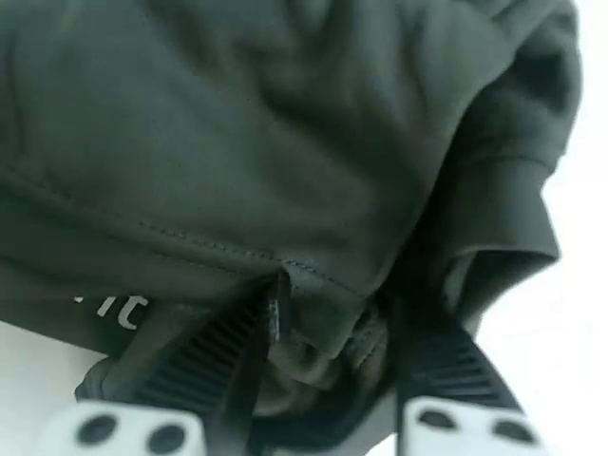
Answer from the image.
Q: Identify the one closer to the camera: the spot at pixel <575, 315> or the spot at pixel <135, 437>.
A: spot at pixel <135, 437>
Q: Which one is more distant from the lens: the spot at pixel <194, 384> or the spot at pixel <78, 359>?
A: spot at pixel <78, 359>
Q: How far does the spot at pixel <505, 419> lie from the point of view of this shot in inches? Just the number.
A: 3.0
Q: What's the camera's distance to the spot at pixel <568, 193> in inches? Just the number.
A: 5.0
Q: What distance is the spot at pixel <444, 442> from the camera at in inches? Just the number.
A: 2.8
